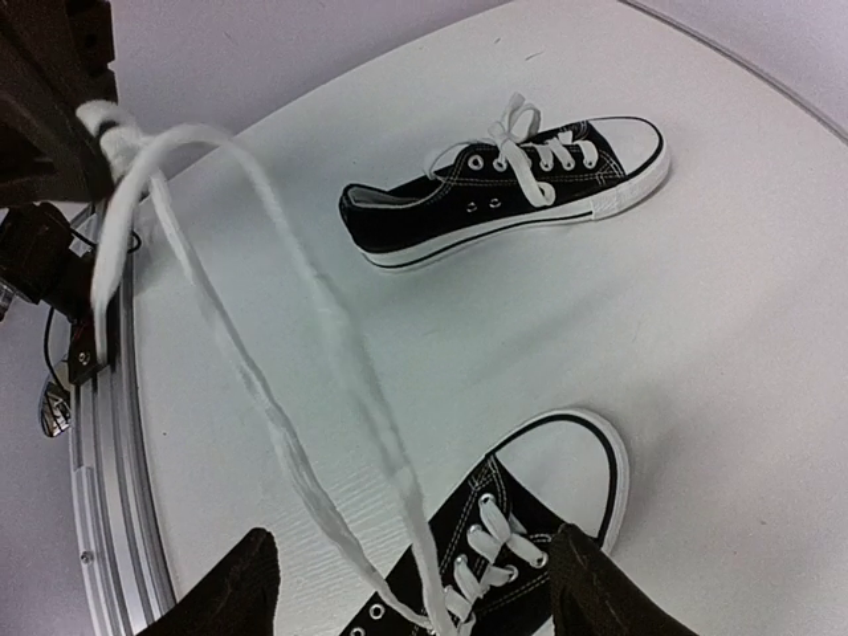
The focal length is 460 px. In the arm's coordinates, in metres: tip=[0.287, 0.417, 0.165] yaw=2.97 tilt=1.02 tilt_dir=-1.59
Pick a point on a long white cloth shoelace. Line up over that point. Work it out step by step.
Long white cloth shoelace: pixel (333, 325)
Going straight down, the gripper lands at: (483, 554)
Error right in the picture ~ -0.108 m
Error up in the picture ~ 0.166 m
Picture right, in the arm's axes = (cos(yaw), sin(yaw)) = (cos(2.97), sin(2.97)) = (-0.985, 0.171)
Picture up, in the arm's axes = (-sin(yaw), cos(yaw)) = (-0.171, -0.985)
Move = error right * picture right + error up * picture up = -0.108 * (-0.985, 0.171) + 0.166 * (-0.171, -0.985) = (0.078, -0.182) m
Target = tip + move = (0.287, 0.417) + (0.078, -0.182) = (0.365, 0.235) m
Length of the move = sqrt(0.078**2 + (-0.182)**2) = 0.198 m
Lined up already (within 0.02 m)? 0.198 >= 0.02, so no
